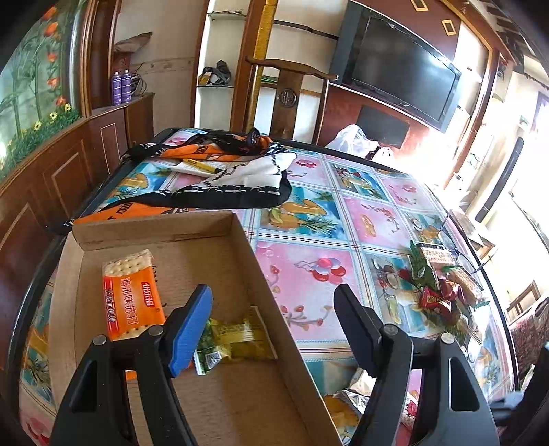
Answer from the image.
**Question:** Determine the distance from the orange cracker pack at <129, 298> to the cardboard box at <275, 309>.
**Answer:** 12.8 centimeters

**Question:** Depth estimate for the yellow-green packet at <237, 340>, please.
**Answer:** 14.6 centimeters

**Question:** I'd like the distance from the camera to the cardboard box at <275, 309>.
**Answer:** 16.7 centimeters

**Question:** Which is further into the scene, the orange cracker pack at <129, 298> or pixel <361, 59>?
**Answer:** pixel <361, 59>

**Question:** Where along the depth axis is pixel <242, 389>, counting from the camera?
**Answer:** 13.5 centimeters

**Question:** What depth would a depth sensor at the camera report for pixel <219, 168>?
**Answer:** 36.4 centimeters

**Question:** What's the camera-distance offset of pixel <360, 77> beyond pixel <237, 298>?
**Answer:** 84.6 centimeters

